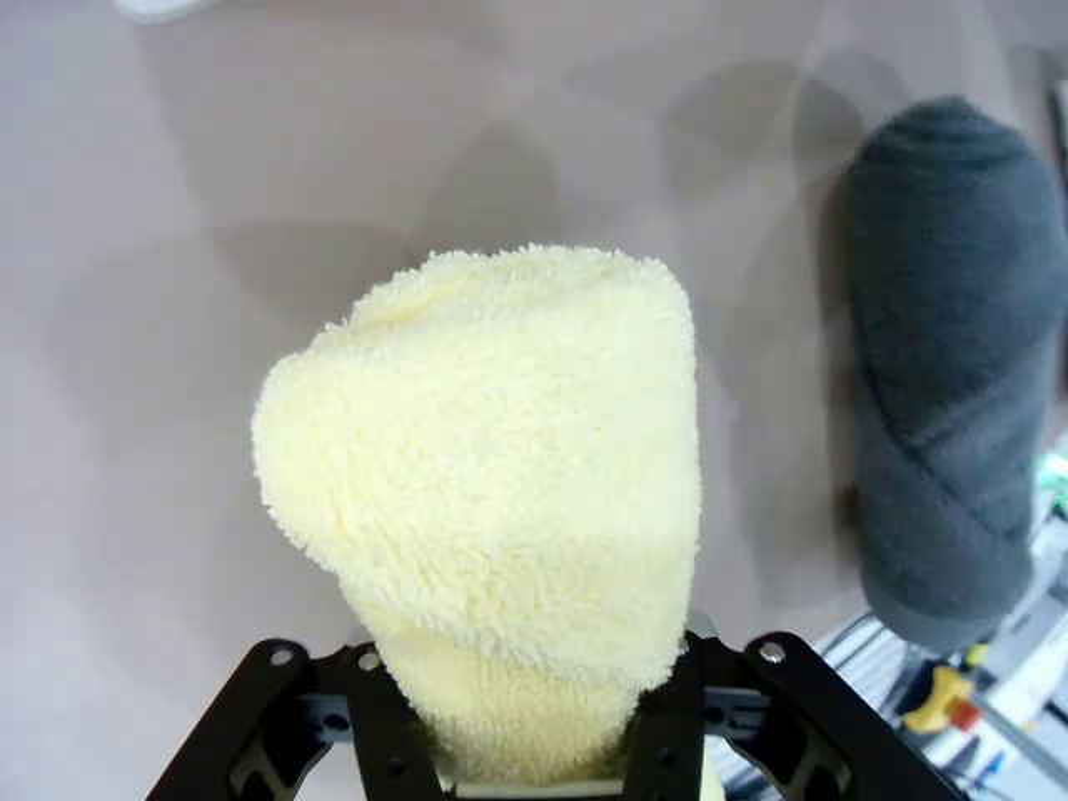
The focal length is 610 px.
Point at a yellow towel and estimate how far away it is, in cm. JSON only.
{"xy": [476, 449], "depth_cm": 7.4}
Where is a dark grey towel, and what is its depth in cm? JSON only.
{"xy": [955, 204], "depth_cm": 12.8}
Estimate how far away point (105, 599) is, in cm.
15.3
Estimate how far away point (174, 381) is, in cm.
14.3
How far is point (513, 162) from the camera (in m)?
0.15
